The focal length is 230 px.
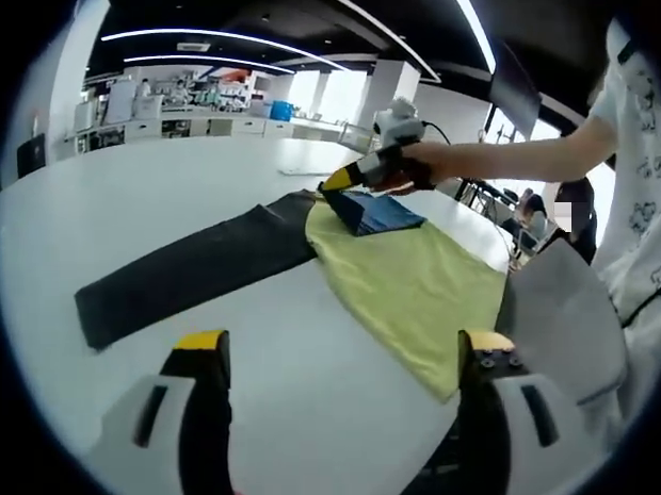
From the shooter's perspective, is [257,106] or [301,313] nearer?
[301,313]

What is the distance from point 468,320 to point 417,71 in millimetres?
5407

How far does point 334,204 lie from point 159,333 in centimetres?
30.0

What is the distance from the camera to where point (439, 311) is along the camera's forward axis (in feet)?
0.874

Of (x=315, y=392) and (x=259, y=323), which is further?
(x=259, y=323)

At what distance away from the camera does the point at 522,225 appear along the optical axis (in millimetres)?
1994

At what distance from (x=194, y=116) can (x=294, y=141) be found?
1720mm

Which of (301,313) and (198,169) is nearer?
(301,313)

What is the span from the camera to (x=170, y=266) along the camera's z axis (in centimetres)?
21.5

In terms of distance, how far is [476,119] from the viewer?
364.1 centimetres

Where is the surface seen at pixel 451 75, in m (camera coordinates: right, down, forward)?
(2.749, -3.975, 3.464)

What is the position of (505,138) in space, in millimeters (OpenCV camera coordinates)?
(1628, -1003, 1432)

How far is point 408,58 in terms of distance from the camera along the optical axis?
3.141 metres

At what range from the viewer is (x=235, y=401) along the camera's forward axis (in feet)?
0.424

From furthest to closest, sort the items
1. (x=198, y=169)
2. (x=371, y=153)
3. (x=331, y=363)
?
(x=198, y=169), (x=371, y=153), (x=331, y=363)

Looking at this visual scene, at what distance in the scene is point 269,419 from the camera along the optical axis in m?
0.125

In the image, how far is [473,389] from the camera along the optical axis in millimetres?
61

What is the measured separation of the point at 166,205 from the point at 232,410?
0.342 metres

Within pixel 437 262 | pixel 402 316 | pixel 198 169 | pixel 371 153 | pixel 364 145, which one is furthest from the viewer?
pixel 364 145

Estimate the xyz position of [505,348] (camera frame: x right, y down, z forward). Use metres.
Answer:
(0.080, 0.048, 0.072)

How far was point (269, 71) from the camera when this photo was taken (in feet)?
17.679

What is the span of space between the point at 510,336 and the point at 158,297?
0.466 meters

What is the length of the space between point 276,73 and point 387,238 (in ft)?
25.759
